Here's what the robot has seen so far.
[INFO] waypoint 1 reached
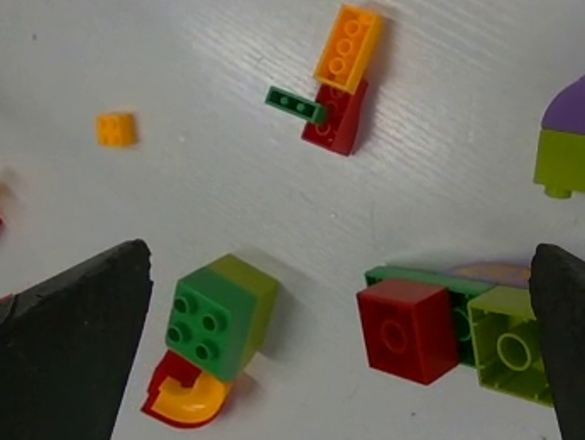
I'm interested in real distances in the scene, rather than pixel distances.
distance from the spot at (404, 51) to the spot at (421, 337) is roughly 4.4 inches
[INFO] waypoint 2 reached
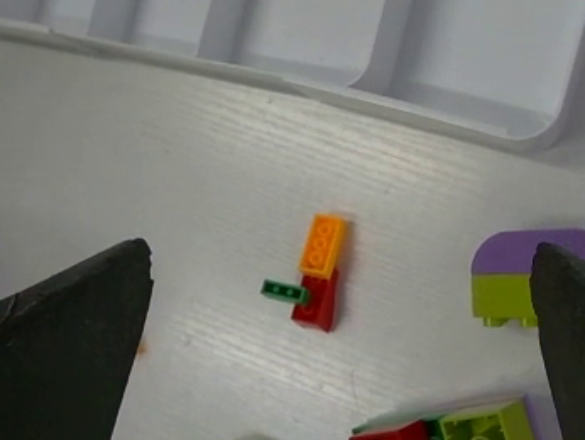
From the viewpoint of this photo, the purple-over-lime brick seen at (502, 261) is 11.5 inches away.
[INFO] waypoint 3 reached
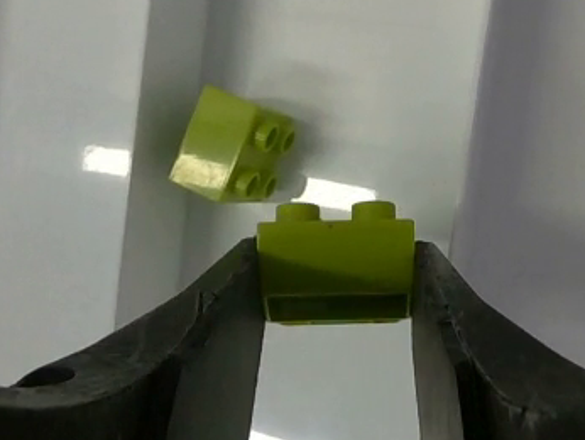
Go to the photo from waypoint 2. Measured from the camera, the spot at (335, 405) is 14.1 inches away.
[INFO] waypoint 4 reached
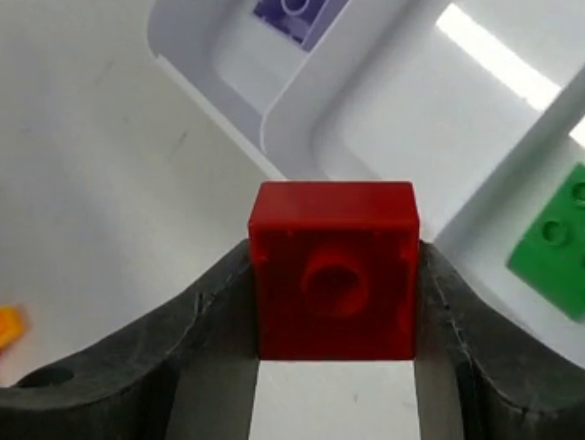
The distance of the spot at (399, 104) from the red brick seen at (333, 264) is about 6.1 inches.
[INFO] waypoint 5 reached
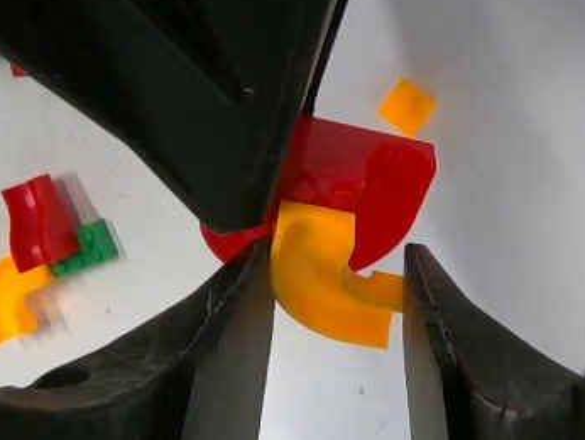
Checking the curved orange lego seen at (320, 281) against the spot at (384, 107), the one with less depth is the curved orange lego seen at (320, 281).
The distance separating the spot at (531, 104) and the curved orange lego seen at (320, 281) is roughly 5.2 inches.
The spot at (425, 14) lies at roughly 9.1 inches from the camera.
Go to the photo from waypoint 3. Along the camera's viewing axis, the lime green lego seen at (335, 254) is 5.6 inches out.
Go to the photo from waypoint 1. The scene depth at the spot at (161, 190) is 13.7 inches.
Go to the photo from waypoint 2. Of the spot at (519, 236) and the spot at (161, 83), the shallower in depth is the spot at (519, 236).
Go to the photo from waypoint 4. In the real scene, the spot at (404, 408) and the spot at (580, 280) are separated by 3.8 inches, point to point.
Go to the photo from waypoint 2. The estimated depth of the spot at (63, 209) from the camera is 17.6 inches.
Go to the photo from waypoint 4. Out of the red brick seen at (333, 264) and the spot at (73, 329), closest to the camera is the red brick seen at (333, 264).
